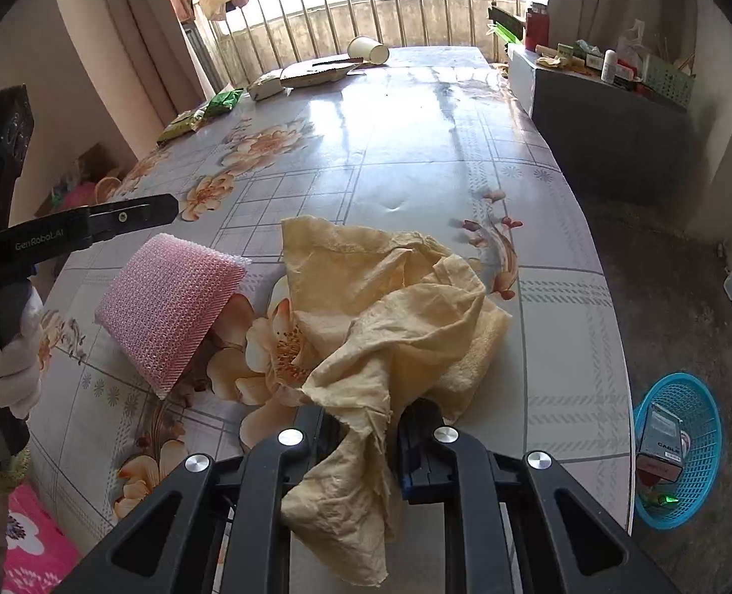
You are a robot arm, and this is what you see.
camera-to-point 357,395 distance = 86 mm
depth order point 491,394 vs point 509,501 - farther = Point 491,394
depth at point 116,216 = 110 mm
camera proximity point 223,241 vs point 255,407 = Point 255,407
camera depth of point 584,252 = 151 mm
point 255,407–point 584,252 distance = 205 mm
